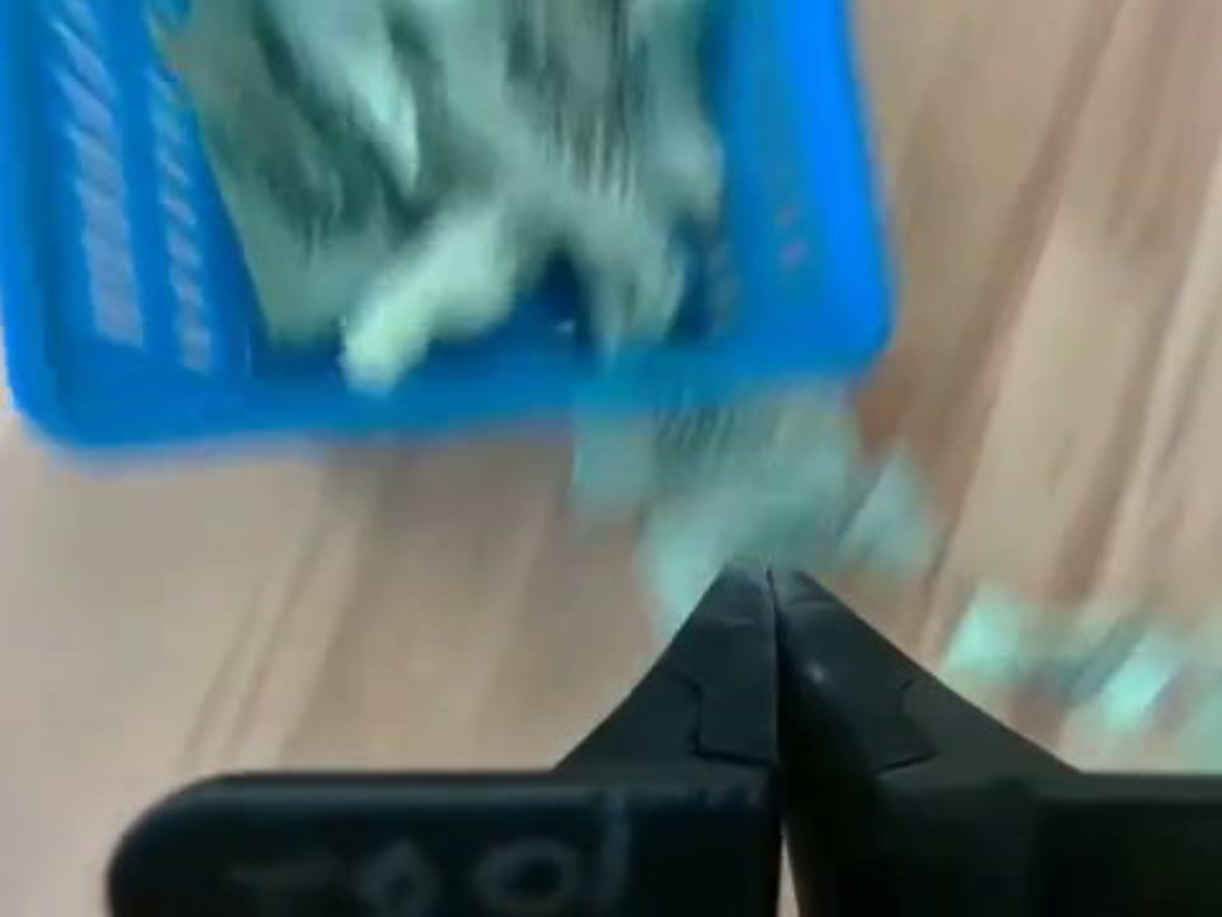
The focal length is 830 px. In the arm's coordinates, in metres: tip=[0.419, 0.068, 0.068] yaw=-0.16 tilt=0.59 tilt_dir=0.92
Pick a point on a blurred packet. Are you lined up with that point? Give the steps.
Blurred packet: pixel (731, 497)
Spot straight below the gripper: (653, 607)
Gap right in the image ≈ 0.016 m
Gap up in the image ≈ 0.024 m
Image right, in the arm's axes = (cos(yaw), sin(yaw)) = (cos(-0.16), sin(-0.16)) = (0.987, -0.159)
Image up, in the arm's axes = (-sin(yaw), cos(yaw)) = (0.159, 0.987)
Move = gap right × image right + gap up × image up = 0.016 × (0.987, -0.159) + 0.024 × (0.159, 0.987) = (0.020, 0.021) m
New position = tip + move = (0.419, 0.068) + (0.020, 0.021) = (0.439, 0.089) m
Distance to move = √(0.020² + 0.021²) = 0.029 m
Lined up (within 0.02 m)? 0.029 ≥ 0.02, so no
